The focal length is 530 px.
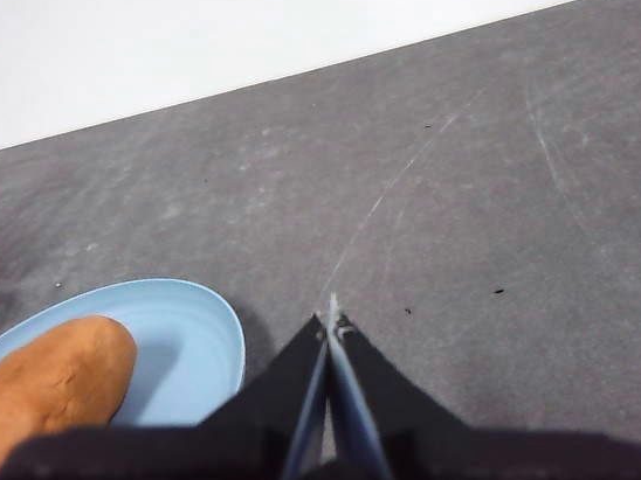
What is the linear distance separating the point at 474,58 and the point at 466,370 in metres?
0.47

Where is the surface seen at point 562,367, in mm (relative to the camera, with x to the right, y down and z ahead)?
(114, 60, 250)

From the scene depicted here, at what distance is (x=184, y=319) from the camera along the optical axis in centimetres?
34.2

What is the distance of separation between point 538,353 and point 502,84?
0.36 meters

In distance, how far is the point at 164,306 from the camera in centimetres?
35.1

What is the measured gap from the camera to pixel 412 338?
0.945 ft

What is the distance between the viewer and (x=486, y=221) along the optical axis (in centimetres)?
35.5

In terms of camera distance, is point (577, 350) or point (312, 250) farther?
point (312, 250)

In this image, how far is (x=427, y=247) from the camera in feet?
1.14

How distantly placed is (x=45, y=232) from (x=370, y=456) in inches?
20.45

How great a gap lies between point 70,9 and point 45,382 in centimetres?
63.2

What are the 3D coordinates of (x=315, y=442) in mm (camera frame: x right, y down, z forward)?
(-1, 41, 108)

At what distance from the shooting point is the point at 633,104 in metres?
0.43

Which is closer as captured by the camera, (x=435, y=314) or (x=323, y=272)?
(x=435, y=314)

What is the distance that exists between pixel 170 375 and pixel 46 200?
375 millimetres

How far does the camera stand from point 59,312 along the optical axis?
0.36 meters

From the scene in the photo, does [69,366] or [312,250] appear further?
[312,250]

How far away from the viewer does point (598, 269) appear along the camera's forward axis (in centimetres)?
29.3

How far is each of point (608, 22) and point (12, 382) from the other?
67.6 centimetres

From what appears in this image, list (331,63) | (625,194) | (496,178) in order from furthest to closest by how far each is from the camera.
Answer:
1. (331,63)
2. (496,178)
3. (625,194)

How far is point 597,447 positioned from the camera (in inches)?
2.22

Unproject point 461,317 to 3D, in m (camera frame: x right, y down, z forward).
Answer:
(0.078, 0.043, 0.291)

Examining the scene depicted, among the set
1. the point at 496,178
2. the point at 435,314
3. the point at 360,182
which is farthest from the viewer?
the point at 360,182
